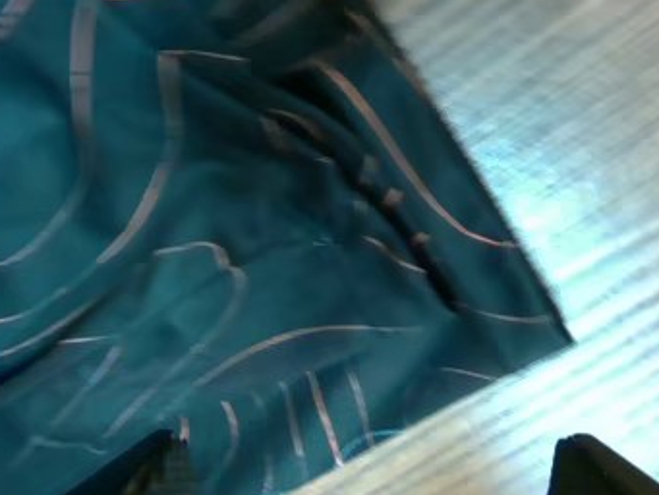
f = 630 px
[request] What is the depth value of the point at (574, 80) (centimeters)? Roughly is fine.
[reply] Around 14cm
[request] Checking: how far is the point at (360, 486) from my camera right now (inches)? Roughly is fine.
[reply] Around 9in
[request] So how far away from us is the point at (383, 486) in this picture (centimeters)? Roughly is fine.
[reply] Around 22cm
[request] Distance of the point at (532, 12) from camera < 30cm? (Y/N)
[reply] Y
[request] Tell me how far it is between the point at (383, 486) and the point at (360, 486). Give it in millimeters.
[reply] Around 8mm
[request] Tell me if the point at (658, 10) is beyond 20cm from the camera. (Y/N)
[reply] N
